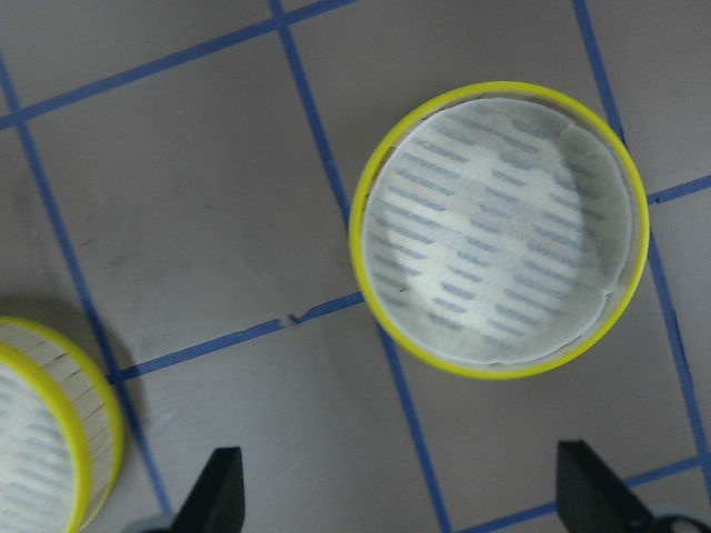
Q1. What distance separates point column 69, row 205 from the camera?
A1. 43.8 centimetres.

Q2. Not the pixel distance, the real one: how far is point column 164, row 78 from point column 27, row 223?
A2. 17.4 centimetres.

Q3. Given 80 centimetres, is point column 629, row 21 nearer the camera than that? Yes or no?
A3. Yes.

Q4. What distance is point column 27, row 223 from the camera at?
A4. 44.0 centimetres.

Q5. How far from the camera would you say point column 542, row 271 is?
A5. 44.2 centimetres.

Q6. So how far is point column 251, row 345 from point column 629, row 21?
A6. 41.7 centimetres.

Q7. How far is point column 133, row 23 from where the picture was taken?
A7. 42.1 centimetres.

